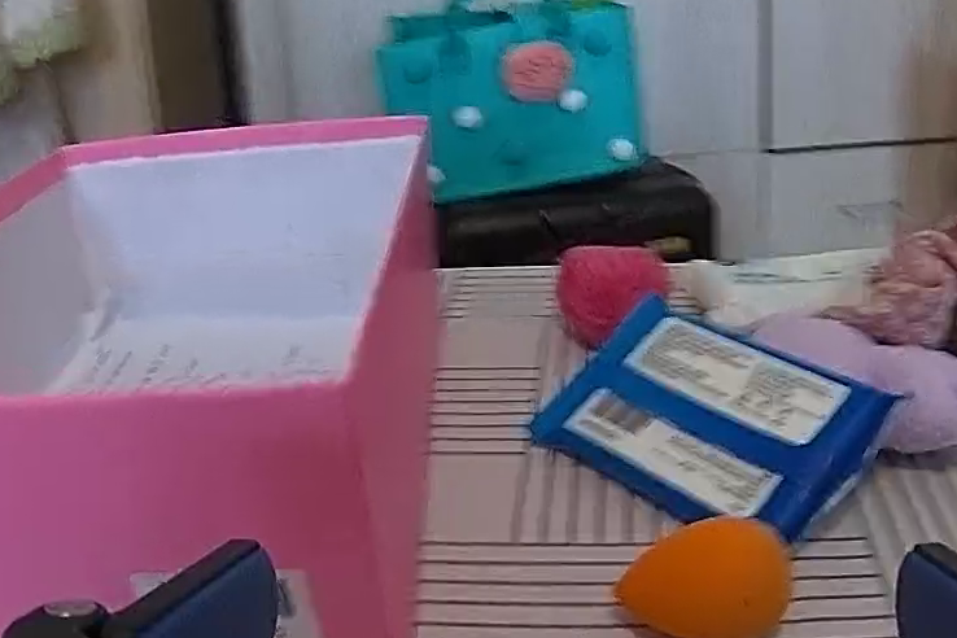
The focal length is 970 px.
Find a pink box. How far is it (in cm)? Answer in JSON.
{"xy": [165, 348], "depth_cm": 47.2}
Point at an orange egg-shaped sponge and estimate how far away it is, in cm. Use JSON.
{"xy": [712, 581], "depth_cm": 27.4}
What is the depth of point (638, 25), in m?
1.230
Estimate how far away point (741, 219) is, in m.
1.374
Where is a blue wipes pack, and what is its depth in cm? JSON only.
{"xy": [698, 418], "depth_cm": 36.5}
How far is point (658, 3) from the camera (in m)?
1.225
